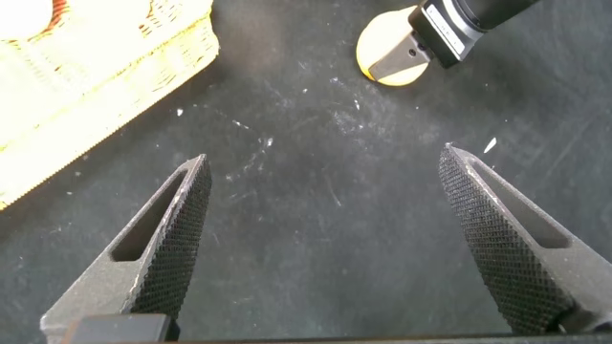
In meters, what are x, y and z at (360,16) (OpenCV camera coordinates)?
(0.071, -0.182, 0.362)

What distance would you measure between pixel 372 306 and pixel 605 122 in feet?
1.138

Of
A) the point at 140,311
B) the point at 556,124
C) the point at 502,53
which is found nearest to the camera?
the point at 140,311

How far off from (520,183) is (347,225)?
19.1 centimetres

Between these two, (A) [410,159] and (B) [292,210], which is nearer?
(B) [292,210]

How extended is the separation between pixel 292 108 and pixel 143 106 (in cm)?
14.2

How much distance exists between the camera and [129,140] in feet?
0.931

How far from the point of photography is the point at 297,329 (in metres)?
0.251

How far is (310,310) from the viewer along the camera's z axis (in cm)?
25.7

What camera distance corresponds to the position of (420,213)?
0.294m

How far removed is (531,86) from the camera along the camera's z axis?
357 millimetres

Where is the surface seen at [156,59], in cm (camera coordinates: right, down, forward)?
(-12.2, -9.4, 26.0)

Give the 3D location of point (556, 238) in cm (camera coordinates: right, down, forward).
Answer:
(6.7, 1.8, 8.0)

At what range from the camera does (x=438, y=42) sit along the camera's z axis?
0.235 metres

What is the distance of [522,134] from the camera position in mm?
336

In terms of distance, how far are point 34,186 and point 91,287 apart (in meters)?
0.270

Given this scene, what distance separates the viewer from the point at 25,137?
0.716ft

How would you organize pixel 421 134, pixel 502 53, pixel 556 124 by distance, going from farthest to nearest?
pixel 502 53, pixel 556 124, pixel 421 134

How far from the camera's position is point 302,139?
305 millimetres

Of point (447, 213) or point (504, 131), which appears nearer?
point (447, 213)

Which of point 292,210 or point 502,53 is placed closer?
point 292,210

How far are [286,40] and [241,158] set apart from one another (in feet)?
0.477
